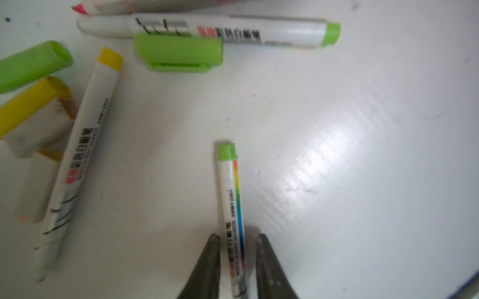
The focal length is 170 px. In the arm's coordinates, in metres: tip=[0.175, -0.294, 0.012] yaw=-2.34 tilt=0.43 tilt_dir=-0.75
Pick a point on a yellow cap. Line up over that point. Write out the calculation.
Yellow cap: at (110, 58)
Going straight down, the gripper lands at: (237, 245)
Gap right in the image ≈ -0.063 m
Gap up in the image ≈ 0.094 m
Image right, in the arm's axes = (cos(yaw), sin(yaw)) = (cos(-2.34), sin(-2.34)) = (-0.696, -0.718)
Image up, in the arm's axes = (-sin(yaw), cos(yaw)) = (0.718, -0.696)
Move = gap right × image right + gap up × image up = -0.063 × (-0.696, -0.718) + 0.094 × (0.718, -0.696) = (0.111, -0.020) m
Target = tip + move = (0.175, -0.294) + (0.111, -0.020) = (0.286, -0.314) m
Length of the move = √(0.111² + (-0.020)²) = 0.113 m
Lined up already (within 0.02 m)? 0.113 ≥ 0.02, so no
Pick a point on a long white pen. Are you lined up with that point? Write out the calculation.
Long white pen: at (102, 82)
Going straight down, the gripper lands at: (237, 245)
Gap right in the image ≈ -0.067 m
Gap up in the image ≈ 0.082 m
Image right, in the arm's axes = (cos(yaw), sin(yaw)) = (cos(-2.34), sin(-2.34)) = (-0.696, -0.718)
Image up, in the arm's axes = (-sin(yaw), cos(yaw)) = (0.718, -0.696)
Move = gap right × image right + gap up × image up = -0.067 × (-0.696, -0.718) + 0.082 × (0.718, -0.696) = (0.106, -0.009) m
Target = tip + move = (0.175, -0.294) + (0.106, -0.009) = (0.281, -0.303) m
Length of the move = √(0.106² + (-0.009)²) = 0.106 m
Lined up (within 0.02 m)? 0.106 ≥ 0.02, so no
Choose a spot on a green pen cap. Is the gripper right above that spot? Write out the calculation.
Green pen cap: at (50, 55)
Going straight down, the gripper lands at: (237, 245)
Gap right in the image ≈ -0.093 m
Gap up in the image ≈ 0.095 m
Image right, in the arm's axes = (cos(yaw), sin(yaw)) = (cos(-2.34), sin(-2.34)) = (-0.696, -0.718)
Image up, in the arm's axes = (-sin(yaw), cos(yaw)) = (0.718, -0.696)
Move = gap right × image right + gap up × image up = -0.093 × (-0.696, -0.718) + 0.095 × (0.718, -0.696) = (0.133, 0.001) m
Target = tip + move = (0.175, -0.294) + (0.133, 0.001) = (0.308, -0.293) m
Length of the move = √(0.133² + 0.001²) = 0.133 m
Lined up (within 0.02 m)? 0.133 ≥ 0.02, so no
